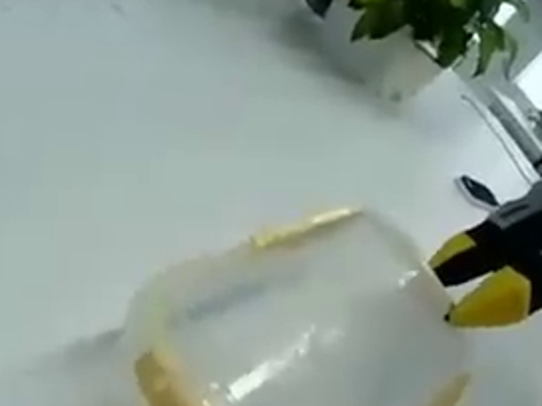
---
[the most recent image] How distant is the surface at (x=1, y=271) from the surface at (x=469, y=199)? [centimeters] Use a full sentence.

From the surface at (x=469, y=199) to the surface at (x=1, y=271) it is 62.5 cm.

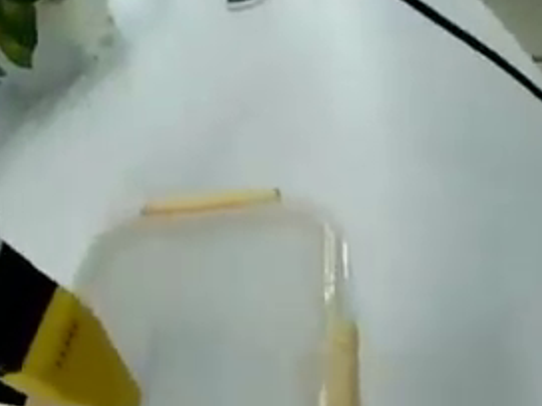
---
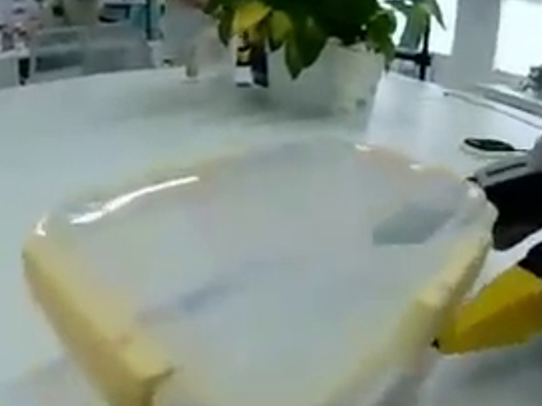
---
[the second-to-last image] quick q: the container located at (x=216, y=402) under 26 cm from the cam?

Yes.

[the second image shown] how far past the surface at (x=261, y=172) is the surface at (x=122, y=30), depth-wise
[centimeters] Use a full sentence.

The distance from the camera to the surface at (x=122, y=30) exceeds that to the surface at (x=261, y=172) by 30.6 cm.

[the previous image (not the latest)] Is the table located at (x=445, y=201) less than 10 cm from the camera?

No.

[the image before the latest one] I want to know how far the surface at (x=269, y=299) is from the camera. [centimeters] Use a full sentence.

The surface at (x=269, y=299) lies at roughly 22.1 cm from the camera.

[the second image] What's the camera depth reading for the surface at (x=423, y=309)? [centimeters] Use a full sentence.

Seen from the camera, the surface at (x=423, y=309) lies at a depth of 19.7 cm.

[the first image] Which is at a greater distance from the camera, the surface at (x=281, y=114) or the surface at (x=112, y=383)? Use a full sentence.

Between the surface at (x=112, y=383) and the surface at (x=281, y=114), the one that lies farther from the camera is the surface at (x=281, y=114).

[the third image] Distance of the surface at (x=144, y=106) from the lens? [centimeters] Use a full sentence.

The camera is separated from the surface at (x=144, y=106) by 62.0 cm.

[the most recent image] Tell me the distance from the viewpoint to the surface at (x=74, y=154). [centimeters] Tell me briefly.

The surface at (x=74, y=154) sits 39.5 cm from the camera.

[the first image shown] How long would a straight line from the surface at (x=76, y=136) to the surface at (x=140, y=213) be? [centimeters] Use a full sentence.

The Euclidean distance from the surface at (x=76, y=136) to the surface at (x=140, y=213) measures 6.9 cm.

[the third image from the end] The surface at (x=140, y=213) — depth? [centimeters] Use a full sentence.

From where the picture was taken, the surface at (x=140, y=213) is about 23.7 cm away.

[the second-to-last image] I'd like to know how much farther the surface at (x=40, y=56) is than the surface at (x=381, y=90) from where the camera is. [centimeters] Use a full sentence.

The range offset of the surface at (x=40, y=56) beyond the surface at (x=381, y=90) is 14.1 cm.

